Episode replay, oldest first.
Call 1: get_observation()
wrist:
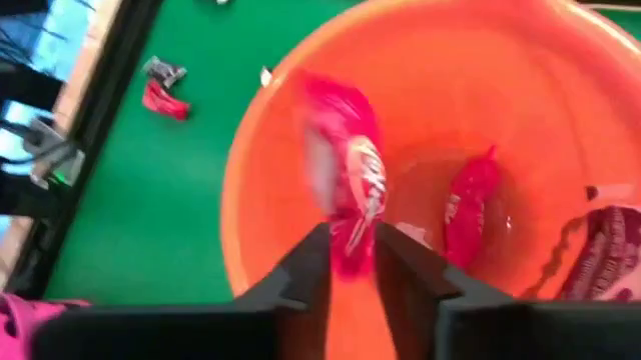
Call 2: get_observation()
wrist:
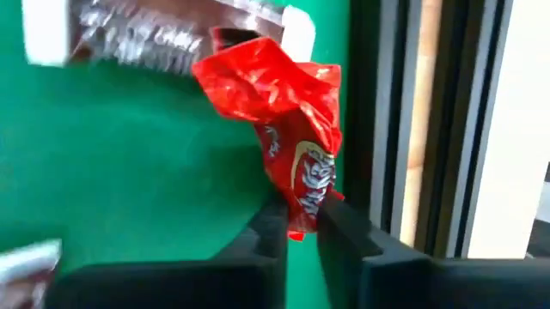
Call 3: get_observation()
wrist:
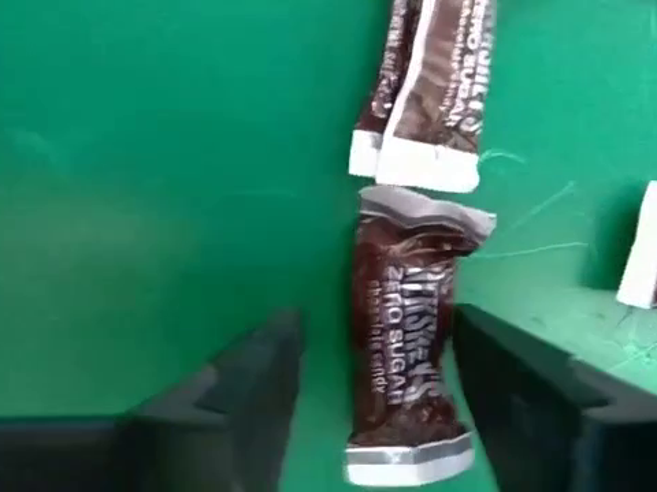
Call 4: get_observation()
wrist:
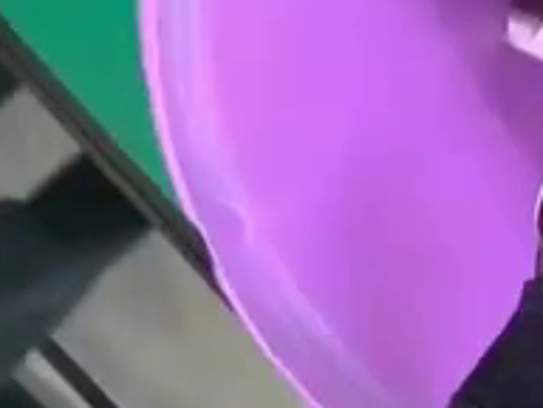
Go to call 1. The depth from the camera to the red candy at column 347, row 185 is 11.6 cm.
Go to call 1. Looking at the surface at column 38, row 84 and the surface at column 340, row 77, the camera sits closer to the surface at column 340, row 77.
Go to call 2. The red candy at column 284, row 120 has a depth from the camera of 8.2 cm.
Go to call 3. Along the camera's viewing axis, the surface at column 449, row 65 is 8.5 cm out.
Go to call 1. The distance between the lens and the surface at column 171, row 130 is 39.5 cm.
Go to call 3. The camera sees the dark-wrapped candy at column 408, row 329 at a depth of 9.1 cm.
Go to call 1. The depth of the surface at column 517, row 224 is 19.2 cm.
